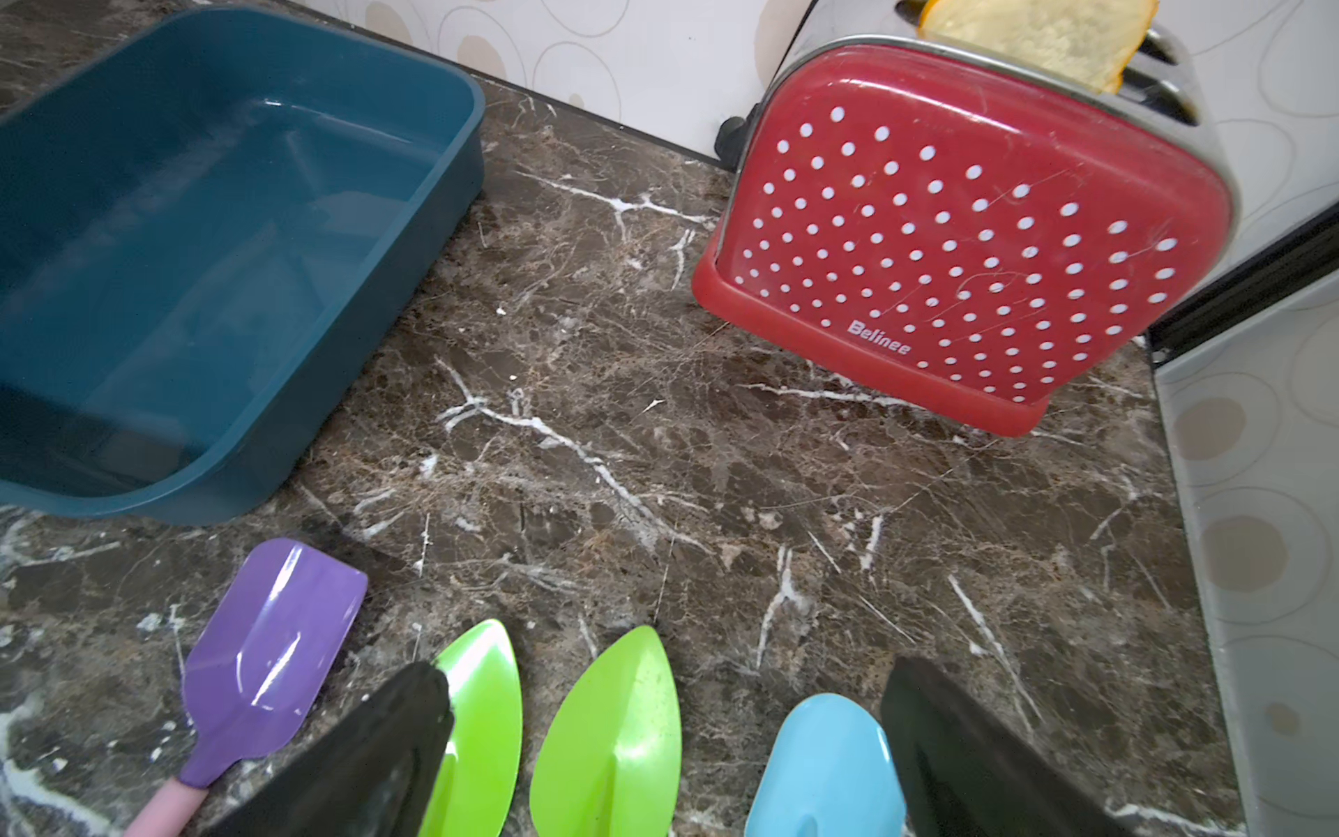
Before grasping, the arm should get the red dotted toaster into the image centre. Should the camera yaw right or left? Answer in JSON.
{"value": "right"}
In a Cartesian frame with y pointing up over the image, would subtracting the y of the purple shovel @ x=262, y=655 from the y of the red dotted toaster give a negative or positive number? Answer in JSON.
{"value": "positive"}
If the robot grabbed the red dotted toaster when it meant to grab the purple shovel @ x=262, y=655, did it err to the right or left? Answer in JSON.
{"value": "right"}
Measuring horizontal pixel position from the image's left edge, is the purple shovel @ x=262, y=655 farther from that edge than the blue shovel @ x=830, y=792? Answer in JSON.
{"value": "no"}
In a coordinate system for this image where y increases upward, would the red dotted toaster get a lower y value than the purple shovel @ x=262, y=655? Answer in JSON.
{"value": "no"}
